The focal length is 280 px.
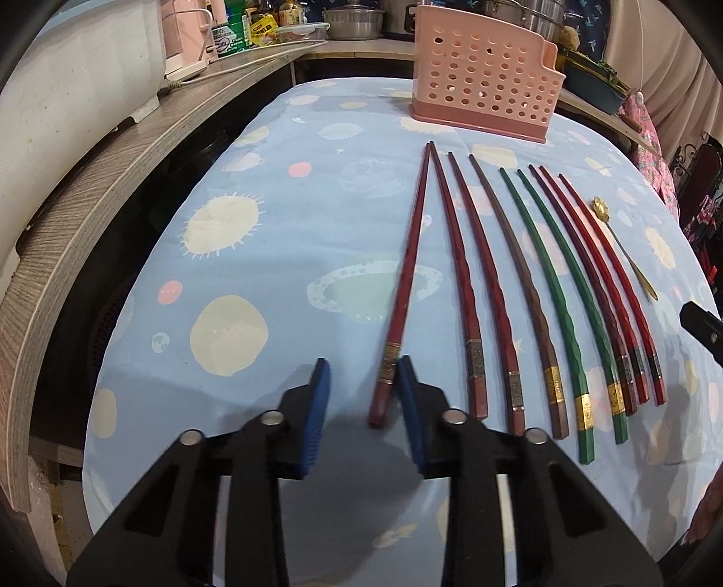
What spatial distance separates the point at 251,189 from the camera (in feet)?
0.66

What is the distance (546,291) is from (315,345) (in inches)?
5.65

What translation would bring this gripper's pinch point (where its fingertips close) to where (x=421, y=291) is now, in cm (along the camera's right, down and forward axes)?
(3.2, -3.5, 1.8)

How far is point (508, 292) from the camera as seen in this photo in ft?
0.49

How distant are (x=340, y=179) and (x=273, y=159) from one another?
2.95 inches

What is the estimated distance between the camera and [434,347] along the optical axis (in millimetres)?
132

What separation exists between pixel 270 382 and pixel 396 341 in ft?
0.21

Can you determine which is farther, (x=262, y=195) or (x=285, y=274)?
(x=262, y=195)

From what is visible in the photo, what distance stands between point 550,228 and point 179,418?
276 millimetres

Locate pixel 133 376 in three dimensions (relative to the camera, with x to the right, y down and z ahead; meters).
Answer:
(-0.138, 0.050, 0.118)

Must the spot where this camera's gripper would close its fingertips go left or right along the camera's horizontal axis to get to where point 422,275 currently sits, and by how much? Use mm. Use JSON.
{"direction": "right", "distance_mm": 34}

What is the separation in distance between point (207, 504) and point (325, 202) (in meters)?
0.18

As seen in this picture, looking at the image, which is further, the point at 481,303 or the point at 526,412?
the point at 481,303

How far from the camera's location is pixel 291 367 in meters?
0.13

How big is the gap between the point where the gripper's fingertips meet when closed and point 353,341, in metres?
0.01

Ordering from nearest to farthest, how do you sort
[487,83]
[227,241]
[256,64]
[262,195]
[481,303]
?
[481,303], [227,241], [262,195], [487,83], [256,64]

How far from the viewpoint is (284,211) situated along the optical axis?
18.5 centimetres

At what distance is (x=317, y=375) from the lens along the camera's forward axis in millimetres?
107

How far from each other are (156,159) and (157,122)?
8.4cm

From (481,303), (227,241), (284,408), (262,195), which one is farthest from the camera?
(262,195)

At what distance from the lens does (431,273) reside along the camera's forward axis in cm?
15.5

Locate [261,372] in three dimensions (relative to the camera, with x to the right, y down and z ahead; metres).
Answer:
(-0.049, 0.039, 0.126)

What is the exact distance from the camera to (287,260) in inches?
6.35

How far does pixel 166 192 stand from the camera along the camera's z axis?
0.40 metres

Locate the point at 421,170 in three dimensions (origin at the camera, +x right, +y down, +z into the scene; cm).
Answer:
(4.9, -10.1, 21.0)

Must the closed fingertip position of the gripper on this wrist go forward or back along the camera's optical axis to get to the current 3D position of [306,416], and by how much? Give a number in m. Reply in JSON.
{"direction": "back", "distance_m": 0.051}
